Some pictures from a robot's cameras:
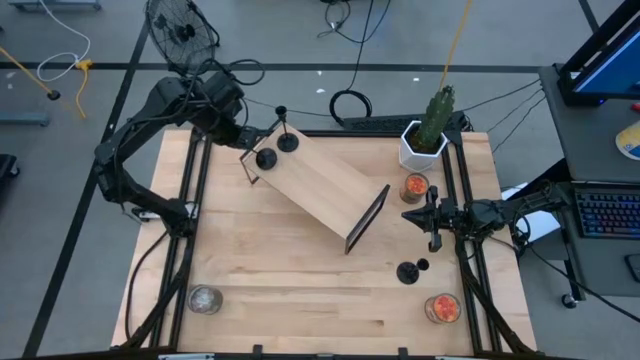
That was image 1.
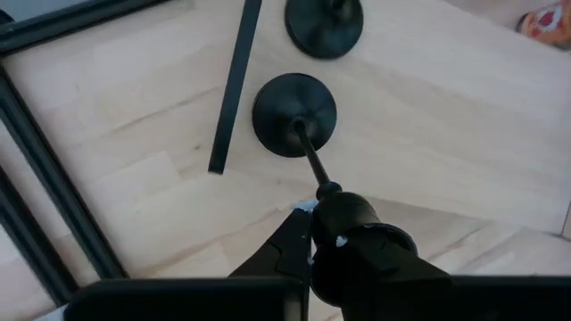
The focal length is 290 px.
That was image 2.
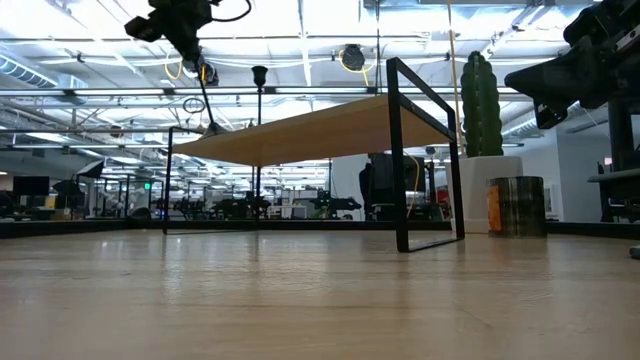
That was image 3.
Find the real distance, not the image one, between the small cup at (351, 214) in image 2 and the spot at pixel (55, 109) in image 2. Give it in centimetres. about 38.6cm
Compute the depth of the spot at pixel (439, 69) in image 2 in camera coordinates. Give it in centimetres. about 27.4cm
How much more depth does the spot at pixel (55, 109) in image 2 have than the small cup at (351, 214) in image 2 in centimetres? about 24.2cm
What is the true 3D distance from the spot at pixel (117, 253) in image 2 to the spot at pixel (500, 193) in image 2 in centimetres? about 45.5cm
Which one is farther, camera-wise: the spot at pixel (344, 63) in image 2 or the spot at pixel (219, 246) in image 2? the spot at pixel (219, 246) in image 2
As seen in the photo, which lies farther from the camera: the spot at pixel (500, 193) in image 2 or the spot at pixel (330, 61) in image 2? the spot at pixel (500, 193) in image 2
